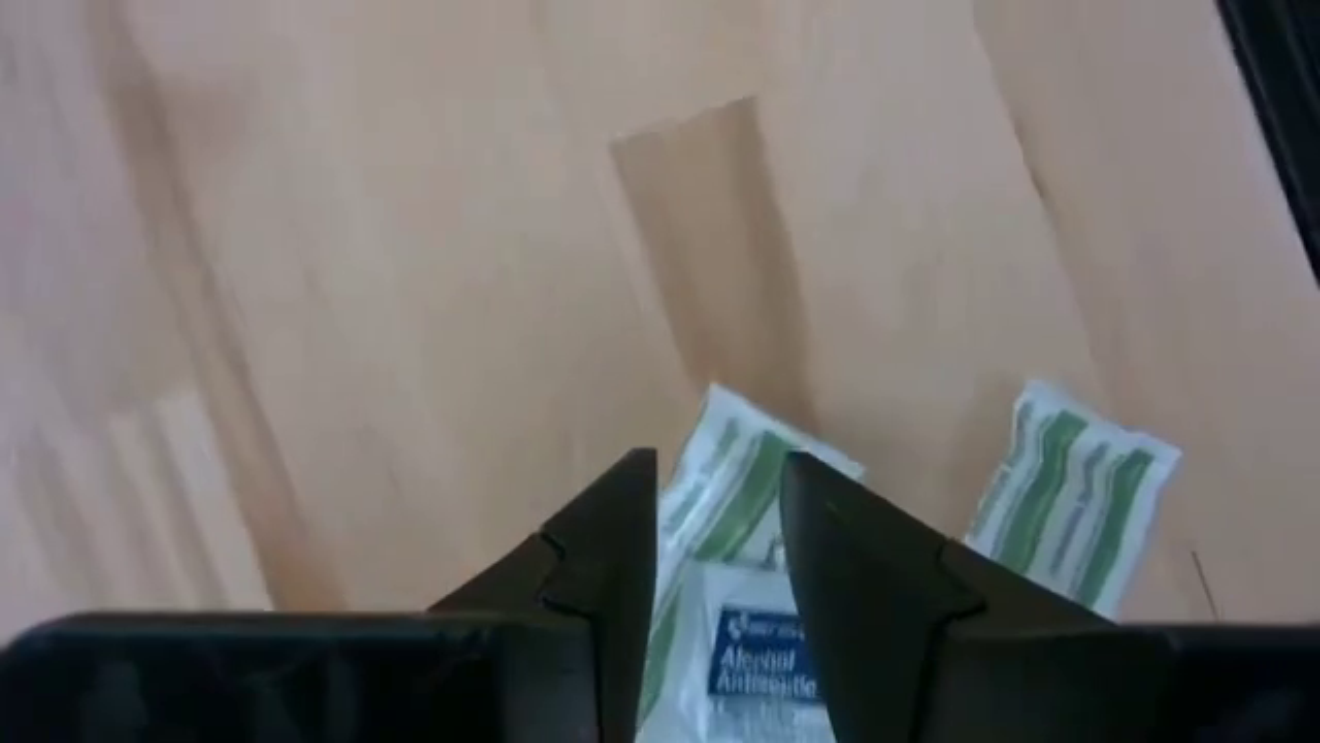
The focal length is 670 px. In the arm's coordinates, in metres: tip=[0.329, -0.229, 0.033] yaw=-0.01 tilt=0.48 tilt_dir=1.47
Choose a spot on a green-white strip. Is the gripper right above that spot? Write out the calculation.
Green-white strip: pixel (727, 459)
Spot straight below the gripper: (709, 487)
Gap right in the image ~ 0.003 m
Gap up in the image ~ 0.006 m
Image right, in the arm's axes = (cos(yaw), sin(yaw)) = (cos(-0.01), sin(-0.01)) = (1.000, -0.010)
Image up, in the arm's axes = (-sin(yaw), cos(yaw)) = (0.010, 1.000)
Move = gap right * image right + gap up * image up = 0.003 * (1.000, -0.010) + 0.006 * (0.010, 1.000) = (0.003, 0.006) m
Goal = tip + move = (0.329, -0.229) + (0.003, 0.006) = (0.332, -0.223) m
Distance to move = sqrt(0.003**2 + 0.006**2) = 0.007 m
Lined up (within 0.02 m)? 0.007 < 0.02, so yes
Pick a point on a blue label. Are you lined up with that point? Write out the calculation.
Blue label: pixel (757, 651)
Spot straight below the gripper: (709, 487)
Gap right in the image ~ 0.009 m
Gap up in the image ~ -0.032 m
Image right, in the arm's axes = (cos(yaw), sin(yaw)) = (cos(-0.01), sin(-0.01)) = (1.000, -0.010)
Image up, in the arm's axes = (-sin(yaw), cos(yaw)) = (0.010, 1.000)
Move = gap right * image right + gap up * image up = 0.009 * (1.000, -0.010) + (-0.032) * (0.010, 1.000) = (0.009, -0.032) m
Goal = tip + move = (0.329, -0.229) + (0.009, -0.032) = (0.338, -0.261) m
Distance to move = sqrt(0.009**2 + (-0.032)**2) = 0.033 m
Lined up (within 0.02 m)? 0.033 >= 0.02, so no
